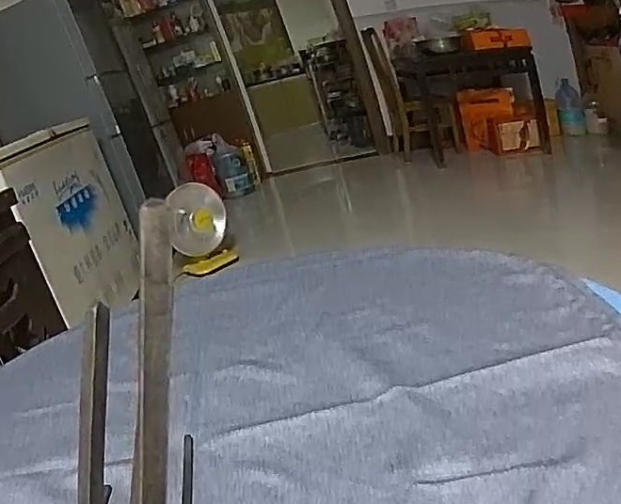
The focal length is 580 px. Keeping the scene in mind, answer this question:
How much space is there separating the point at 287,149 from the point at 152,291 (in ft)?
18.321

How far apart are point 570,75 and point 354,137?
235.2 cm

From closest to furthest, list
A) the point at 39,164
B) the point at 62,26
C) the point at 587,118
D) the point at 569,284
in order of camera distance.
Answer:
the point at 569,284 < the point at 39,164 < the point at 62,26 < the point at 587,118

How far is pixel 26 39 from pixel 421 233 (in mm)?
2375

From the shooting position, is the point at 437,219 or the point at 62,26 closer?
the point at 62,26

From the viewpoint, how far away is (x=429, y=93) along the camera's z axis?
15.893 ft

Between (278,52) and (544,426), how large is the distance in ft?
17.992

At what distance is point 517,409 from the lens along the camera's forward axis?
16.06 inches

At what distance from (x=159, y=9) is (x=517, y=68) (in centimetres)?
304.2

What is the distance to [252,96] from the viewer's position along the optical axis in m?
5.562

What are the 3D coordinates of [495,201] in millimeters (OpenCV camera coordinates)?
(1152, -367, 3474)

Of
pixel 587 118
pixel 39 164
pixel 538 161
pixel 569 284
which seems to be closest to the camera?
pixel 569 284

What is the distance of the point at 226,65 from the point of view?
5.058m

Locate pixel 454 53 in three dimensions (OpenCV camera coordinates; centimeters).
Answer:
(126.1, -168.5, 451.6)

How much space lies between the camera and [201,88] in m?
5.060

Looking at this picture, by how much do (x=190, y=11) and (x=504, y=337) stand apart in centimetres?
508.0

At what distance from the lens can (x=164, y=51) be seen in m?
4.894

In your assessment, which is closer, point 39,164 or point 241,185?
point 39,164

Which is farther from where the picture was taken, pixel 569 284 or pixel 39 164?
pixel 39 164

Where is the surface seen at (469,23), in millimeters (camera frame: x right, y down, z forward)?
(1598, -2211, 5035)

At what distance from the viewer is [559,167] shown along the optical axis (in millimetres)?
4112

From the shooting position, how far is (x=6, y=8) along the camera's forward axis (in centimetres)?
277.6

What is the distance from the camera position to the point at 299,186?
15.479 ft
